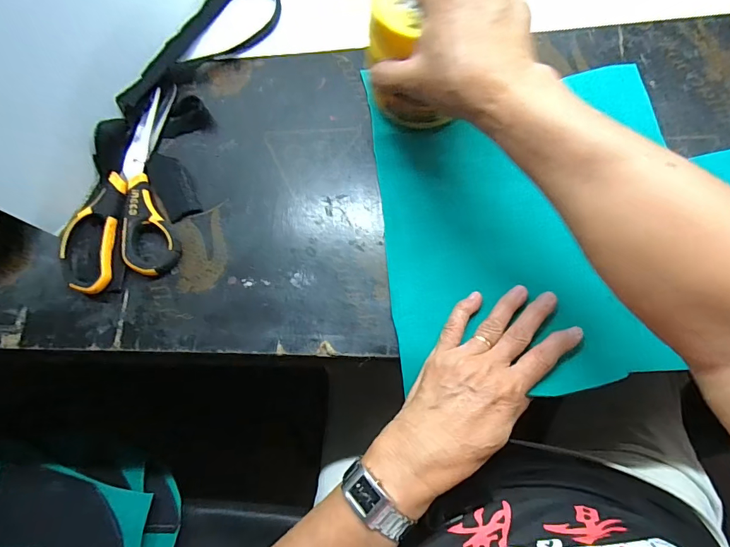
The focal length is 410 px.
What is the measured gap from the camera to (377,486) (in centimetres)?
26.1

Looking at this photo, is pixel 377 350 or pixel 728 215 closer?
pixel 728 215

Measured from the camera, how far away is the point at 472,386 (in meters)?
0.285

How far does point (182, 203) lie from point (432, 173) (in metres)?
0.223

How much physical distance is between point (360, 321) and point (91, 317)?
22.1cm

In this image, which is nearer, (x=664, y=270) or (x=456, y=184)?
(x=664, y=270)

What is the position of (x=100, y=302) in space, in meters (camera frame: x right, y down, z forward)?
(-0.218, 0.025, 0.360)

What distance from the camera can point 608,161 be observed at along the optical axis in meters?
0.229

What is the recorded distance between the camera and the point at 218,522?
0.513 meters

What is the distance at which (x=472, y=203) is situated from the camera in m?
0.354

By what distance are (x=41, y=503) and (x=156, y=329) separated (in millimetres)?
327

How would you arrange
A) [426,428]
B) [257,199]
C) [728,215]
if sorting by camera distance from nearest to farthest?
[728,215], [426,428], [257,199]

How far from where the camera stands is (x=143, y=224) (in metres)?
0.367

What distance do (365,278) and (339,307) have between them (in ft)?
0.108

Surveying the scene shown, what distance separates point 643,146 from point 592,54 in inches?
9.26

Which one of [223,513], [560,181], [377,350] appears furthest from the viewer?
[223,513]

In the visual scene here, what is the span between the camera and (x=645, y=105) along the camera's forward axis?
1.240 ft

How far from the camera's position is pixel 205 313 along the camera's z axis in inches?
13.87

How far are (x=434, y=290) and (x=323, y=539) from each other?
0.644ft

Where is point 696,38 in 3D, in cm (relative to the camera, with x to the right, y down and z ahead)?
(33.3, -23.5, 40.4)

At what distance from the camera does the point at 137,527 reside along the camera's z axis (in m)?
0.487

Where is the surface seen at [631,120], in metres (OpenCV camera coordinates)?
(0.251, -0.143, 0.379)

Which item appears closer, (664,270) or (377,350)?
(664,270)
